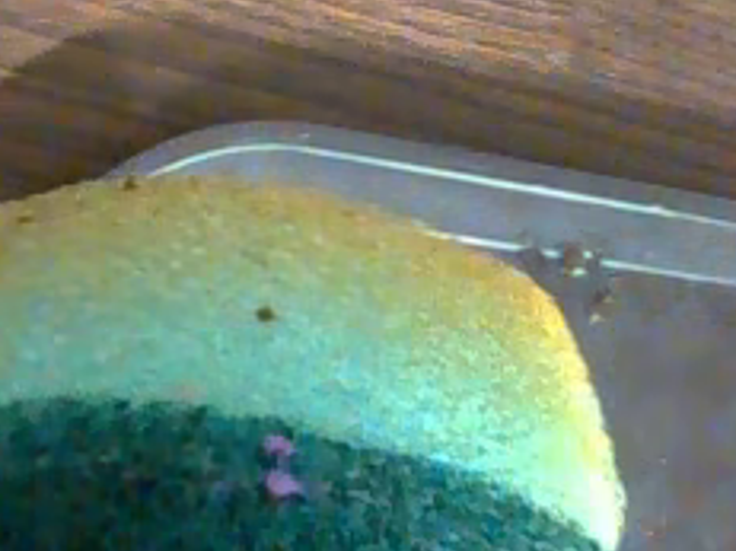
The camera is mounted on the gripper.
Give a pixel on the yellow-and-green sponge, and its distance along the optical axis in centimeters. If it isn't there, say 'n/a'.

<208, 450>, 7.0 cm

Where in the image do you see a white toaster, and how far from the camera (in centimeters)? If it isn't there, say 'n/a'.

n/a

